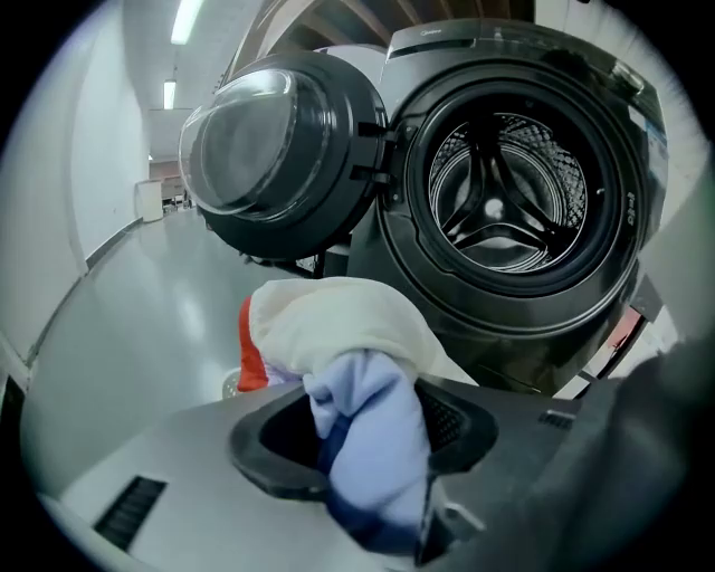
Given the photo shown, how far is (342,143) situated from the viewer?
0.753 feet

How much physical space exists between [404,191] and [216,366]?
57.6 cm

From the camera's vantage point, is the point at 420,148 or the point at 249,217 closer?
the point at 420,148

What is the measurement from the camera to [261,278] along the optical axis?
2.341 ft

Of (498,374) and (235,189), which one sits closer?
(235,189)

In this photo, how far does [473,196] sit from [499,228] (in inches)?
6.29

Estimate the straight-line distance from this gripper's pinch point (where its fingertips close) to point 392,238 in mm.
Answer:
281

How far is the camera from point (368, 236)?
0.37 metres

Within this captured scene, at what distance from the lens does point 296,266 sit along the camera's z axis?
760 mm

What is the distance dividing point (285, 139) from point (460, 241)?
0.68 m

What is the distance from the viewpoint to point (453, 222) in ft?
2.01

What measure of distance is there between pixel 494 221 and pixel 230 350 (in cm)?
95.9

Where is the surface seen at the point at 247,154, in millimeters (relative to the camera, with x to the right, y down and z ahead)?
(-159, -189, 177)

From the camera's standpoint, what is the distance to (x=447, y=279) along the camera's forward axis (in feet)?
0.98

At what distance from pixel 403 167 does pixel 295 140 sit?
0.20 m

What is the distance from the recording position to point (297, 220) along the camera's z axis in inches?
12.10

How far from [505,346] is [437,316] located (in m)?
0.15

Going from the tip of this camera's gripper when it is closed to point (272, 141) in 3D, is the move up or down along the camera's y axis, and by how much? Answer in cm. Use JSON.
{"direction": "up", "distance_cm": 24.6}

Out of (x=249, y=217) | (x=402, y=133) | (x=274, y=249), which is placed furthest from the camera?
(x=274, y=249)

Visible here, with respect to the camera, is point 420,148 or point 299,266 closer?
point 420,148

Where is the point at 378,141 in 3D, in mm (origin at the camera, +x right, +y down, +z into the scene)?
(33, -251, 235)

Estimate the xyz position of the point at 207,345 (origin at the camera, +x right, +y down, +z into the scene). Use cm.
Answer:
(-41.4, 16.1, 35.3)

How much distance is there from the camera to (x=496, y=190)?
0.47 m

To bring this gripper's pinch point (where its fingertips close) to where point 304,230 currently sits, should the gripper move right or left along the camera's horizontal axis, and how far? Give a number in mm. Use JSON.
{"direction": "left", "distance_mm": 118}

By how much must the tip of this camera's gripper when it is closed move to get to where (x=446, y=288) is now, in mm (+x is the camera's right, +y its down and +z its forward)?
(160, -50, 194)

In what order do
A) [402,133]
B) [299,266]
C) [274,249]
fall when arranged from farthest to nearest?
[299,266] > [274,249] > [402,133]

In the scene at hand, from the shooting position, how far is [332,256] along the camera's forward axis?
0.62 metres
